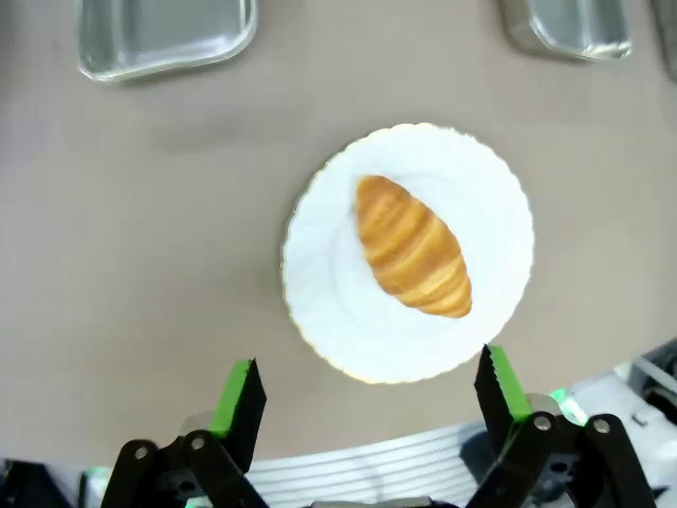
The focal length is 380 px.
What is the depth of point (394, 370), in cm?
33.7
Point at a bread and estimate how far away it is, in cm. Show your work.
Pixel: (412, 245)
Endpoints: (369, 266), (450, 230)
Size in pixels = sqrt((450 - 369)^2 + (266 - 230)^2) = 89 px
True size ≈ 6.8 cm
Depth = focal length * true size / size in pixels = 380 * 6.8 / 89 = 29.0 cm
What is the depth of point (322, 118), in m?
0.281
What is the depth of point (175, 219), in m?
0.282
